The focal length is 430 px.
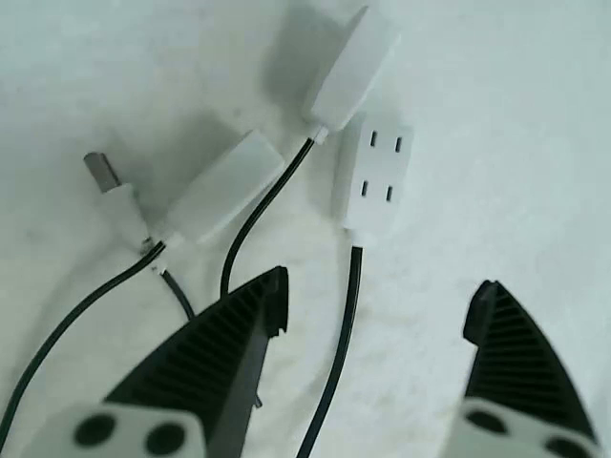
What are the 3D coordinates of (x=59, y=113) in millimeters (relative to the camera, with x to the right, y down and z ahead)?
(-110, -50, 198)

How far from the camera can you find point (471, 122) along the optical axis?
0.245 m

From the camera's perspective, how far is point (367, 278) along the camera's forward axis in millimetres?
227

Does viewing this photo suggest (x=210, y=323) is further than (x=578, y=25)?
No

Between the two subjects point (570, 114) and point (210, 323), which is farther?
point (570, 114)

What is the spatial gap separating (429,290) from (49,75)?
21.4cm

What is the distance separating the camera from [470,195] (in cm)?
24.2

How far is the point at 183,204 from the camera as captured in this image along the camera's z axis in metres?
0.188

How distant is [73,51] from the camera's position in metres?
0.202

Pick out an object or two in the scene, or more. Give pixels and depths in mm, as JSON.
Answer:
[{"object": "white outlet socket", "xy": [374, 172], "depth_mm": 215}, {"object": "metal prong", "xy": [100, 174], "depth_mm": 194}]

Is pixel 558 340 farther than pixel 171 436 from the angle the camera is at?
Yes

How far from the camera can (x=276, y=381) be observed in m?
0.215

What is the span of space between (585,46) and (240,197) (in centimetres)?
22.6

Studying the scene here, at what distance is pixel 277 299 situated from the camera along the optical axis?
12.4cm

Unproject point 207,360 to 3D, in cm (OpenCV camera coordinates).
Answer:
(-2.0, 3.0, 9.4)

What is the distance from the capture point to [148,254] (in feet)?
0.642

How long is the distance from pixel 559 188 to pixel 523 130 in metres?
0.040
